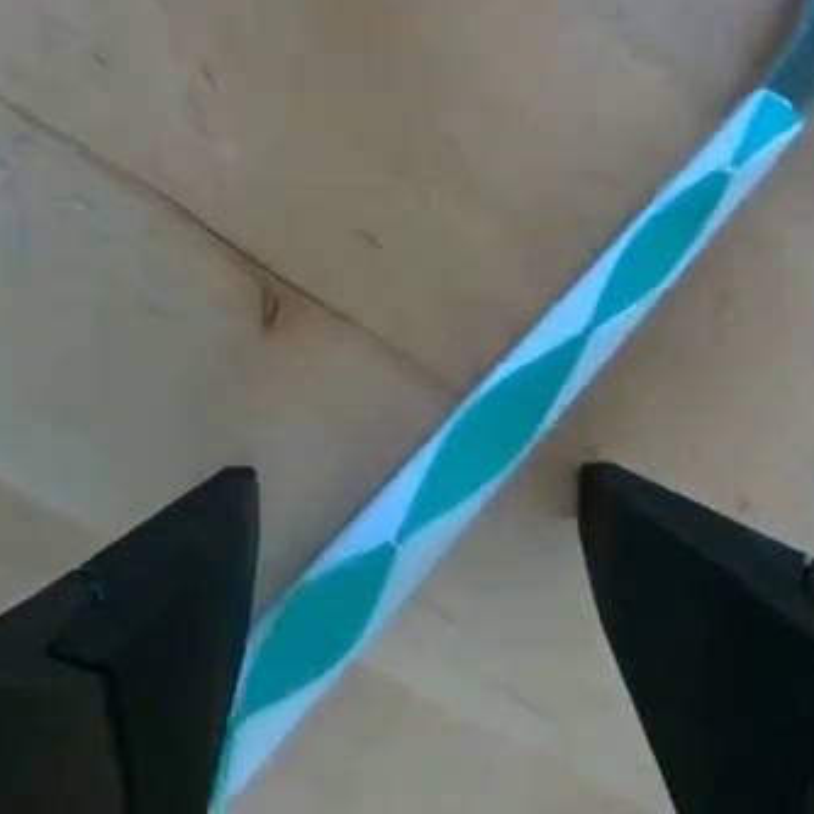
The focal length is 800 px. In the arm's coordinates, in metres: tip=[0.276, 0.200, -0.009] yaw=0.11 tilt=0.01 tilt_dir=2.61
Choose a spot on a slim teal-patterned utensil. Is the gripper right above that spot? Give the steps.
Slim teal-patterned utensil: pixel (310, 634)
Going straight down, the gripper lands at: (436, 505)
Offset right in the image ≈ -0.017 m
Offset up in the image ≈ -0.018 m
Image right, in the arm's axes = (cos(yaw), sin(yaw)) = (cos(0.11), sin(0.11)) = (0.994, 0.110)
Image up, in the arm's axes = (-sin(yaw), cos(yaw)) = (-0.110, 0.994)
Move = offset right × image right + offset up × image up = -0.017 × (0.994, 0.110) + (-0.018) × (-0.110, 0.994) = (-0.015, -0.020) m
Goal = tip + move = (0.276, 0.200) + (-0.015, -0.020) = (0.261, 0.180) m
Distance to move = √((-0.015)² + (-0.020)²) = 0.025 m
Lined up (within 0.02 m)? 0.025 ≥ 0.02, so no
